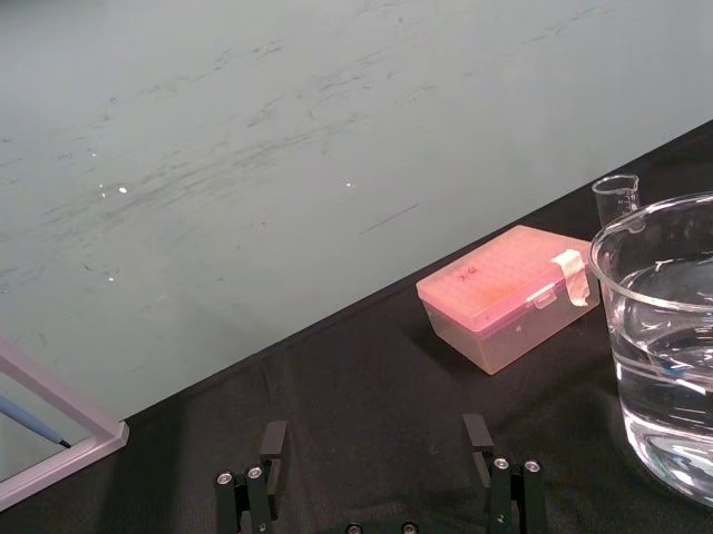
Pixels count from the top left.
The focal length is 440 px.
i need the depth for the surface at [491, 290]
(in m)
0.288 metres from the camera.

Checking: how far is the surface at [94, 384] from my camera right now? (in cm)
That's 65.6 centimetres.

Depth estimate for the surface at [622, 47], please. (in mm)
Close to 750 millimetres.

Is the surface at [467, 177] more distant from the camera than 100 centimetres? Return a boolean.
False

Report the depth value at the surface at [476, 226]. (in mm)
Its depth is about 786 millimetres.

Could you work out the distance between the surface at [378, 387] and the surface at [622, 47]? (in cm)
I get 76.5 centimetres.

